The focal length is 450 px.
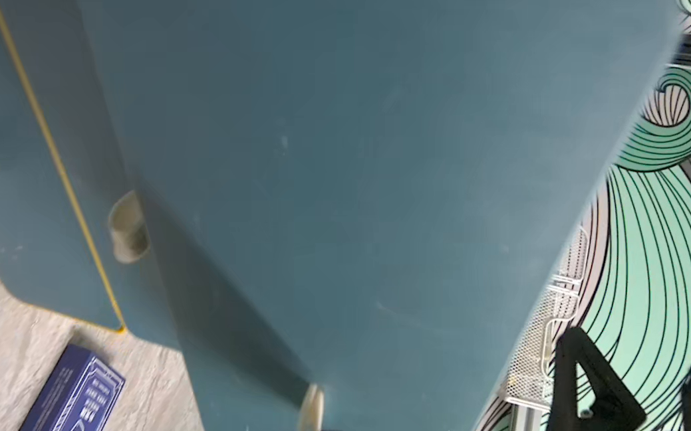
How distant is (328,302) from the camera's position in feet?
0.28

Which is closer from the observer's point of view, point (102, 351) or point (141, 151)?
point (141, 151)

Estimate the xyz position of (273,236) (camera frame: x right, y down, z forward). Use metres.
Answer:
(-0.013, 0.003, 0.077)

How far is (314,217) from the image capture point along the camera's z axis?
0.07m

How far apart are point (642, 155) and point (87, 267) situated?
0.74 m

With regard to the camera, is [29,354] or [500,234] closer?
[500,234]

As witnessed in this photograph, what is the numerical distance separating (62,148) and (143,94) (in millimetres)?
107

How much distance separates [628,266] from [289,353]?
0.70 metres

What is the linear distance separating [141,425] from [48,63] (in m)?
0.37

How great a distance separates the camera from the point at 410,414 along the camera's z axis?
9.8cm

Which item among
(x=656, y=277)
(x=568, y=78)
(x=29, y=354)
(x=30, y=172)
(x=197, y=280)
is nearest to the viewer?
(x=568, y=78)

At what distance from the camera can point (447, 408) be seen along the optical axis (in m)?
0.10

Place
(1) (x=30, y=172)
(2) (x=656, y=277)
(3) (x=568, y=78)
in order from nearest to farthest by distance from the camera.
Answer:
(3) (x=568, y=78)
(1) (x=30, y=172)
(2) (x=656, y=277)

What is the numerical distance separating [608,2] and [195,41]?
0.159 feet

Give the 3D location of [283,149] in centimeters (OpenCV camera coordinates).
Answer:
(-0.9, -0.9, 6.6)

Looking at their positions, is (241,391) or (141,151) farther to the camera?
(241,391)

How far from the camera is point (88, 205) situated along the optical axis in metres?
0.16

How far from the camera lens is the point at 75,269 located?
19.2 cm

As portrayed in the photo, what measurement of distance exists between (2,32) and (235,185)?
108 mm

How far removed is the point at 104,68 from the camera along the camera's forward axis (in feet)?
0.21

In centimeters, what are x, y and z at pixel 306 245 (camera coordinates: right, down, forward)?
(-0.7, 0.5, 7.6)

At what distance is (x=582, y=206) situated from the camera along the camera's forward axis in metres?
0.06

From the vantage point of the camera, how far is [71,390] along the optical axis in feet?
0.89
